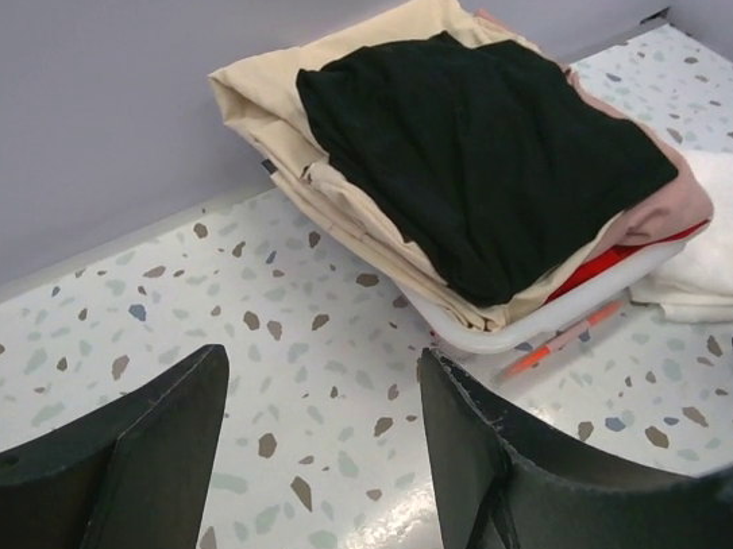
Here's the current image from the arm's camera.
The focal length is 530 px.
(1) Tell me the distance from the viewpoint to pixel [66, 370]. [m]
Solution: about 0.432 m
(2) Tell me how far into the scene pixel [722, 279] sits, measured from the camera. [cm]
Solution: about 47.7 cm
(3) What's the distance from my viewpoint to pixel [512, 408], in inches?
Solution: about 3.9 in
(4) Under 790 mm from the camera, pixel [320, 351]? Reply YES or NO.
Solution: YES
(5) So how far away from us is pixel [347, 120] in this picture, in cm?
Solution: about 37.2 cm
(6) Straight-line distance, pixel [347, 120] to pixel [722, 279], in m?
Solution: about 0.368 m
